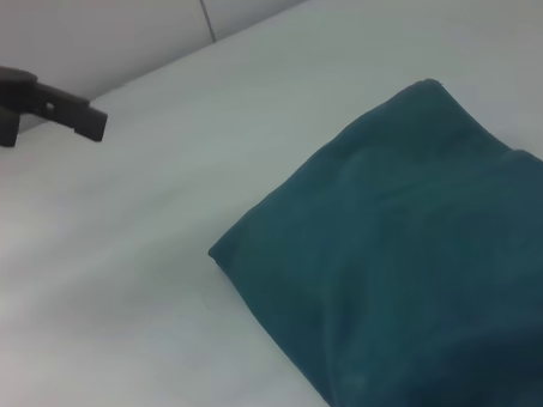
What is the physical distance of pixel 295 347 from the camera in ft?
1.35

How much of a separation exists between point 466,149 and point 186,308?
0.23 metres

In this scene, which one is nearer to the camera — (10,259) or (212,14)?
(10,259)

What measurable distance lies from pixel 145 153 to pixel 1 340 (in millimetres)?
248

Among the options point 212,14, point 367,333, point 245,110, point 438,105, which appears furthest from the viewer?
point 212,14

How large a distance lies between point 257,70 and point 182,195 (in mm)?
235

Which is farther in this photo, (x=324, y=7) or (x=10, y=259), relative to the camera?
(x=324, y=7)

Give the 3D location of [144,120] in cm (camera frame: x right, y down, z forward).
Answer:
(-13.5, -8.8, 78.0)

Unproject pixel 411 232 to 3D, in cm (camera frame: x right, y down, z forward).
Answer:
(8.3, 1.7, 42.8)

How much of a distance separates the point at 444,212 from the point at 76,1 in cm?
54.2

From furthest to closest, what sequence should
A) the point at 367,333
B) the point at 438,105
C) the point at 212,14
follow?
1. the point at 212,14
2. the point at 438,105
3. the point at 367,333

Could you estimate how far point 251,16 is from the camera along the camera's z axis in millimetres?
918

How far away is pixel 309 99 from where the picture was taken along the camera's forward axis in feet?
2.32

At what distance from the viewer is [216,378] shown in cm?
42.9

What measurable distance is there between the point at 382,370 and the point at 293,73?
475mm

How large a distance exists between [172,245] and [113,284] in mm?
53

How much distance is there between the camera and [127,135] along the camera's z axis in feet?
2.50

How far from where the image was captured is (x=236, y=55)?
2.815 feet

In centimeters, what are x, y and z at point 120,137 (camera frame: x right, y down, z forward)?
(-15.7, -6.9, 76.3)

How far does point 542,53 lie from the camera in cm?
64.3

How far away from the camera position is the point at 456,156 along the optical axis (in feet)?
1.69

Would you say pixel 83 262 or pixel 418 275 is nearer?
pixel 418 275

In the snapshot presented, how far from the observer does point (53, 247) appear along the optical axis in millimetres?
615
